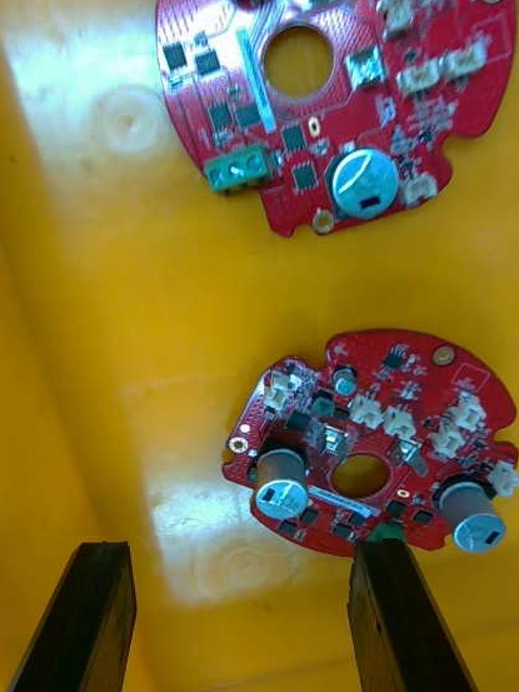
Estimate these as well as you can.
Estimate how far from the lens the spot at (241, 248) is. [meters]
0.148
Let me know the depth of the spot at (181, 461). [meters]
0.170
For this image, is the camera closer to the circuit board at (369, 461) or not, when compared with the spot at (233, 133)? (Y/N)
N.
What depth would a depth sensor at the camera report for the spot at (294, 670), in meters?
0.202
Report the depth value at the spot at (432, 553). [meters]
0.191
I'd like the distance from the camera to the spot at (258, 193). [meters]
0.142
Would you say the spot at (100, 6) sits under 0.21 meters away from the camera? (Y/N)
Y.
